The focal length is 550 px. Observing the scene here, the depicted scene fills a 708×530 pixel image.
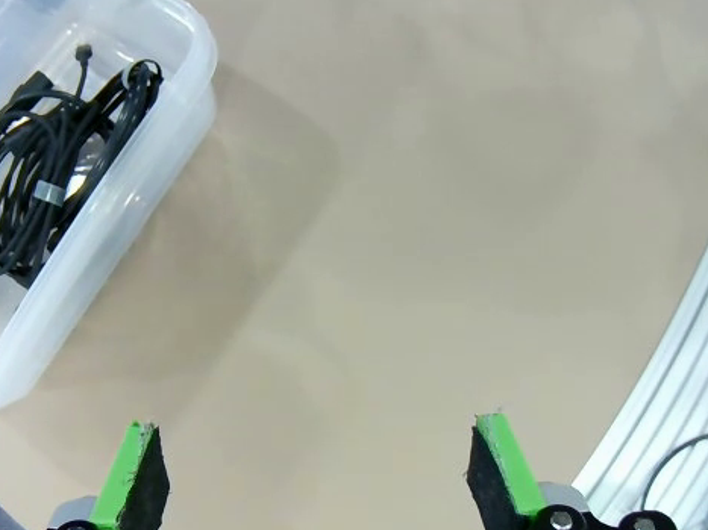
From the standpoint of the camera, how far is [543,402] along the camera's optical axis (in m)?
0.39

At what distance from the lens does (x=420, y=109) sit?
0.41 m

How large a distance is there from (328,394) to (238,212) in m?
0.15

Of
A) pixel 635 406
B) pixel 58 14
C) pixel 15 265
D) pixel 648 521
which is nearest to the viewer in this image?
pixel 648 521

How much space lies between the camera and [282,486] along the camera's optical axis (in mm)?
379

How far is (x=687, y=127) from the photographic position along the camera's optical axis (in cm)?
41.6

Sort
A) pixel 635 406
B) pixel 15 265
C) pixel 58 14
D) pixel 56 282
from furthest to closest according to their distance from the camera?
pixel 635 406
pixel 58 14
pixel 15 265
pixel 56 282

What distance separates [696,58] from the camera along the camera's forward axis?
42.4 centimetres

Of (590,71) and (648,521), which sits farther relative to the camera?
(590,71)

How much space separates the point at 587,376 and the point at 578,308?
53mm

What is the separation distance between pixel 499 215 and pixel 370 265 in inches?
4.11

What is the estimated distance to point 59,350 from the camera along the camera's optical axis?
385 mm

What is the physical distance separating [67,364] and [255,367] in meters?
0.15

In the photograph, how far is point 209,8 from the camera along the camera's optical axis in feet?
1.38

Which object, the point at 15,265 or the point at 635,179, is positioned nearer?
the point at 15,265

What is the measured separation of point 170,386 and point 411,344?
18.0 cm

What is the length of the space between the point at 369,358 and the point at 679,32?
419mm

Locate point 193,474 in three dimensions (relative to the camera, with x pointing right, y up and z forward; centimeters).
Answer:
(-11.9, -15.7, 37.9)

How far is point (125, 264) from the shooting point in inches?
15.54

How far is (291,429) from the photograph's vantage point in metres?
0.38

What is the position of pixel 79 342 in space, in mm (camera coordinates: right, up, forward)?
(-212, -59, 388)

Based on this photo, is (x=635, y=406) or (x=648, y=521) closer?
(x=648, y=521)

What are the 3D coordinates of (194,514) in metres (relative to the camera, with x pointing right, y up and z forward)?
(-0.119, -0.189, 0.375)
